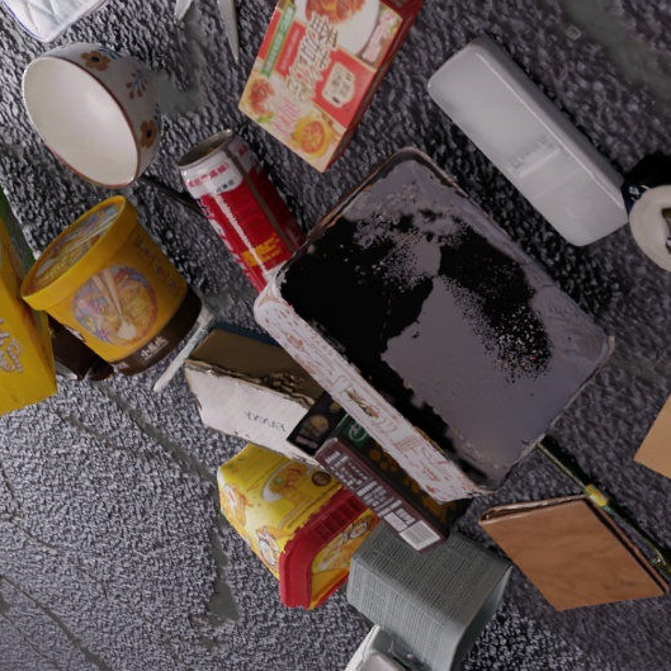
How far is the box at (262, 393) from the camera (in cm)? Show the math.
Edges: (184, 361), (312, 406)
Actual size across the line of sight: about 11.4 cm
Size in pixels = sqrt((312 - 184)^2 + (406 - 361)^2) = 136 px
Focal length: about 1160 px
Depth = focal length * actual size / size in pixels = 1160 * 11.4 / 136 = 97.2 cm
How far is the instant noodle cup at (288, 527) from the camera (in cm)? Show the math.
Edges: (224, 463), (344, 583)
Actual size across the line of sight: about 15.0 cm
Size in pixels = sqrt((344 - 224)^2 + (583 - 463)^2) = 170 px
Depth = focal length * actual size / size in pixels = 1160 * 15.0 / 170 = 102.4 cm
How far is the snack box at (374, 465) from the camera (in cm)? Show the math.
Edges: (302, 419), (451, 532)
Actual size across the line of sight: about 13.6 cm
Size in pixels = sqrt((451 - 302)^2 + (532 - 419)^2) = 187 px
Depth = focal length * actual size / size in pixels = 1160 * 13.6 / 187 = 84.4 cm
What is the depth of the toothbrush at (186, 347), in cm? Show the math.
Edges: (211, 309), (157, 392)
Actual size across the line of sight: about 9.1 cm
Size in pixels = sqrt((211 - 157)^2 + (392 - 309)^2) = 99 px
Depth = focal length * actual size / size in pixels = 1160 * 9.1 / 99 = 106.6 cm
